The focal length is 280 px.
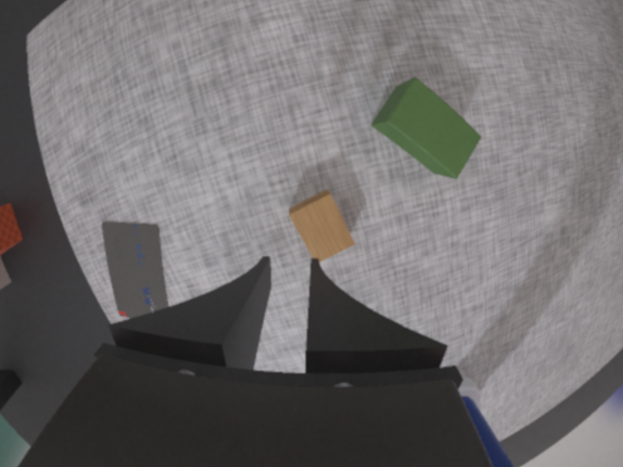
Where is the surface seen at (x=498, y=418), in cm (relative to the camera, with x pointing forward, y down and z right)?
(30.3, 28.3, 28.3)

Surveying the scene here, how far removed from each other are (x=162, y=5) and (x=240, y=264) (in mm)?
201

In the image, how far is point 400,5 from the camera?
148 millimetres

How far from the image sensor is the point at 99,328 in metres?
1.085

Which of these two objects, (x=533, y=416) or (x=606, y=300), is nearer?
(x=606, y=300)

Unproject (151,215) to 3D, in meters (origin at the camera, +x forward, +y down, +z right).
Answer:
(0.182, -0.013, -0.115)

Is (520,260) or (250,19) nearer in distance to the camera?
(250,19)

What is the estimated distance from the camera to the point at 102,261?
0.189 meters

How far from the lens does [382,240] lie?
0.199 meters

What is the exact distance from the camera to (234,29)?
149 millimetres

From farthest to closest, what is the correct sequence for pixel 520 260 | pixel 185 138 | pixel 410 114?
pixel 520 260, pixel 185 138, pixel 410 114

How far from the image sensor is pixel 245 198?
18.4cm

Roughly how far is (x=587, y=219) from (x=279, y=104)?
0.337m

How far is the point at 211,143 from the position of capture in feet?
0.562

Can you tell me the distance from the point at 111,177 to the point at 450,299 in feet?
0.946

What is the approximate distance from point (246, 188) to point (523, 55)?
0.831 feet

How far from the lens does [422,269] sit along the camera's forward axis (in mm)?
209
